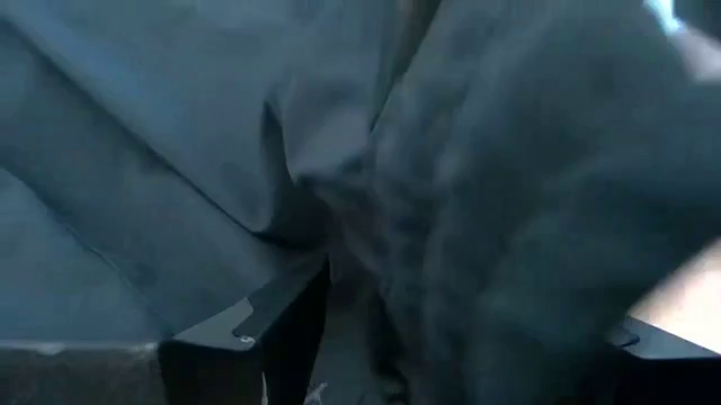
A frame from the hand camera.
[INFO] nearest pick (the point at (125, 167), the point at (108, 324)): The point at (108, 324).
[INFO] the point at (660, 307)-the point at (144, 218) closer to camera: The point at (144, 218).
[INFO] viewer distance to the point at (576, 380): 6.4 centimetres.
[INFO] camera range to the point at (56, 117): 16.8 centimetres.
[INFO] the point at (198, 187) depth estimate: 14.5 centimetres.
[INFO] the point at (108, 324) ↔ the point at (660, 307) distance: 24.0 centimetres.
[INFO] estimated 3D distance, the point at (198, 187) to the point at (125, 167): 4.0 centimetres.
